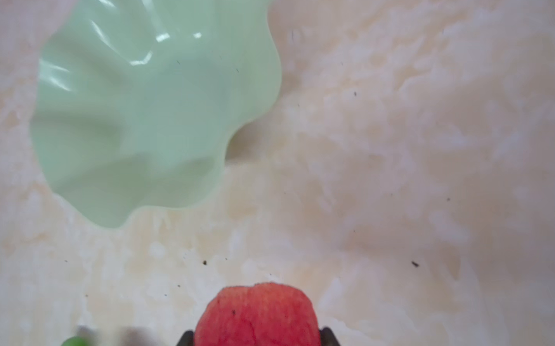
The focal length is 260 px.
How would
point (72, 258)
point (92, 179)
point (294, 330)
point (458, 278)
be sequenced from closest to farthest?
point (294, 330), point (458, 278), point (92, 179), point (72, 258)

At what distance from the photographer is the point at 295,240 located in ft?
0.653

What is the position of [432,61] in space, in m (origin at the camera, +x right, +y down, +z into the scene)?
(0.113, -0.076, 0.212)

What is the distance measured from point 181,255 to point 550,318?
0.811ft

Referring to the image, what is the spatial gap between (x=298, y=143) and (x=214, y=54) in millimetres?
119

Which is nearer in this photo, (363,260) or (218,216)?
(363,260)

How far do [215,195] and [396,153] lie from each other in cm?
14.5

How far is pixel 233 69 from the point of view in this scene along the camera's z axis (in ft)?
0.803

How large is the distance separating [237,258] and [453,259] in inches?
5.86

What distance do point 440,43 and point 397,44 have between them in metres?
0.028

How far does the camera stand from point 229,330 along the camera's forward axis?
0.072m

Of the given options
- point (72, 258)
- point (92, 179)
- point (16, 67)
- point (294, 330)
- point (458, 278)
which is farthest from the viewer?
point (16, 67)

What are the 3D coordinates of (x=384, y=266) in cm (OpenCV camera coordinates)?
(7.2, 6.1, 18.2)

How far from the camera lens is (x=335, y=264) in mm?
189

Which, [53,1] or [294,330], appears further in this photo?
[53,1]

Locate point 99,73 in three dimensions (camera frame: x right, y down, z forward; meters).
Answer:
(-0.178, -0.092, 0.252)

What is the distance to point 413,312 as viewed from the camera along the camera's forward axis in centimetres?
17.2

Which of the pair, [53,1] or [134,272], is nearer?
[134,272]

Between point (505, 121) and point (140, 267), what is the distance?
300mm

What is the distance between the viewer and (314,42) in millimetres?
239

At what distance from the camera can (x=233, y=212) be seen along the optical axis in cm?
21.6

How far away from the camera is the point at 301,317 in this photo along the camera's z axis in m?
0.079

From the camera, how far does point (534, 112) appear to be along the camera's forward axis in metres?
0.188
